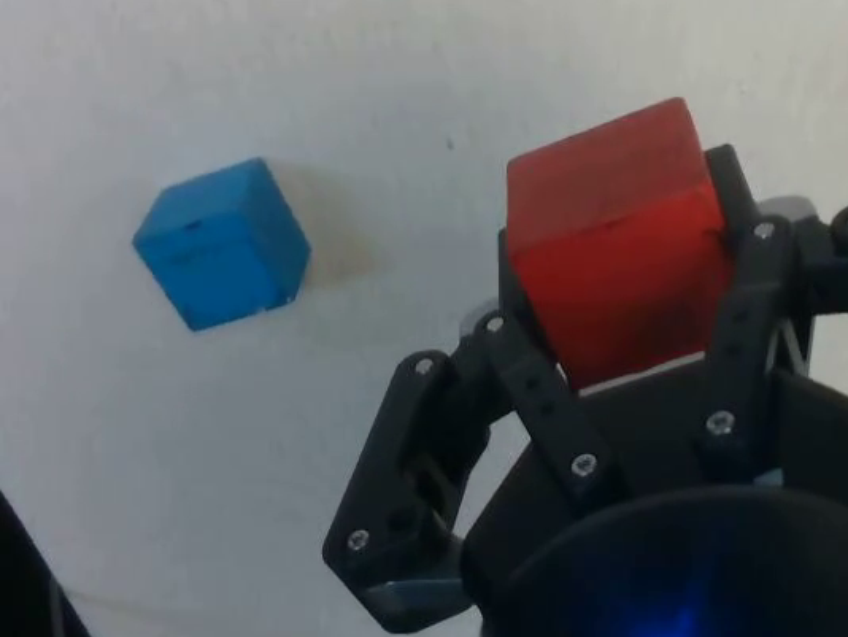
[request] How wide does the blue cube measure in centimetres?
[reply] 6.8 cm
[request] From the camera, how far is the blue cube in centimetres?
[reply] 40.1 cm
